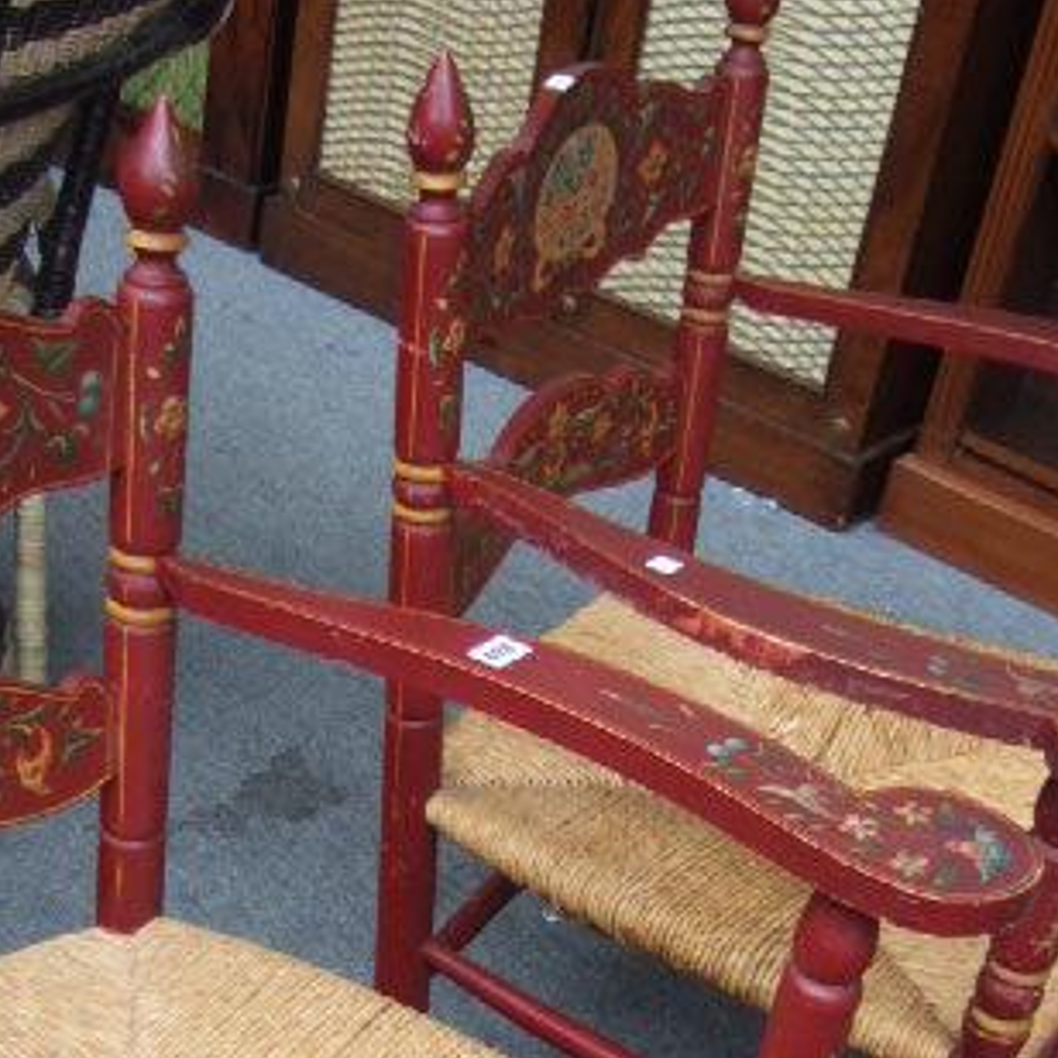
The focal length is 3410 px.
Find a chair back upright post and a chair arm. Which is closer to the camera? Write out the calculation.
Chair back upright post: pixel (424, 516), depth ≈ 238.9 cm
Chair arm: pixel (664, 753), depth ≈ 201.6 cm
Compare the depths: 201.6 < 238.9
Answer: chair arm
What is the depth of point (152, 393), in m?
2.109
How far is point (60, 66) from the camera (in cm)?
267.7
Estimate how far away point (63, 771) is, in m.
2.184
